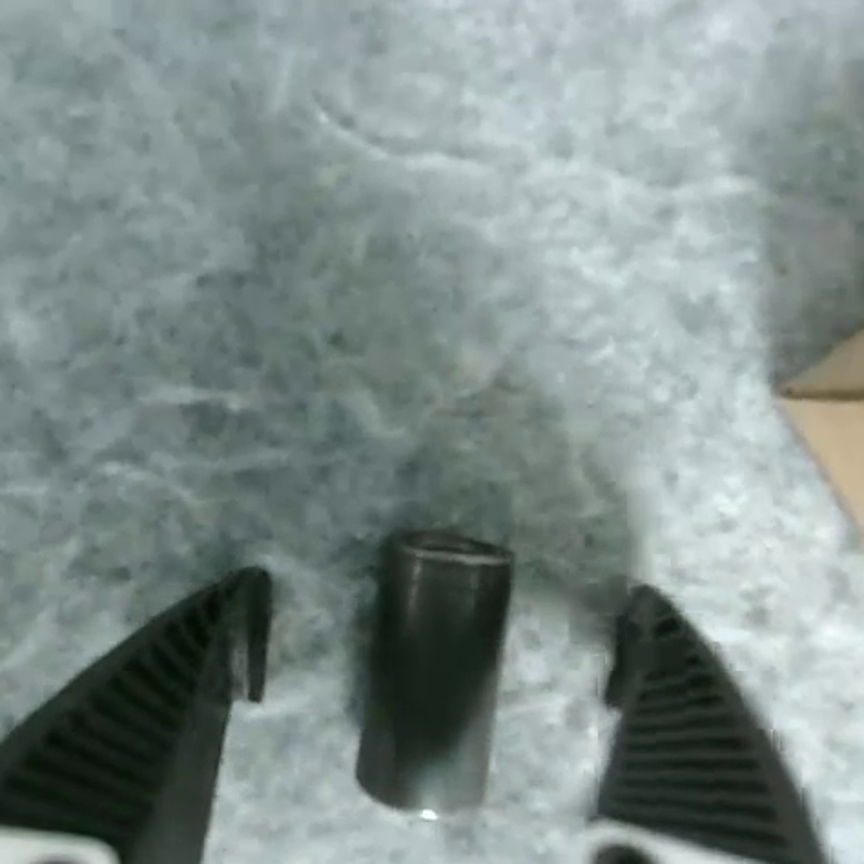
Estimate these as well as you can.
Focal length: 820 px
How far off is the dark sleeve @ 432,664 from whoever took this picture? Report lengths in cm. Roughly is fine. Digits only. 10
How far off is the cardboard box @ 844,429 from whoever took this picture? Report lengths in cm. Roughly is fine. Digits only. 10
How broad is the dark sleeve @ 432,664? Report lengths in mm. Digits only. 16
